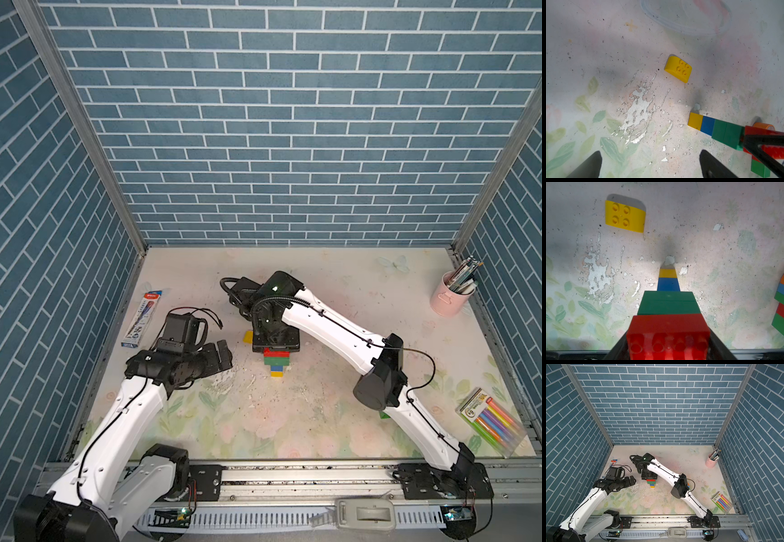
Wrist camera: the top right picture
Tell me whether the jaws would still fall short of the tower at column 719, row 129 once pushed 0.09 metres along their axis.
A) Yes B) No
B

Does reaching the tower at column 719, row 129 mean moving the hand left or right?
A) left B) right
B

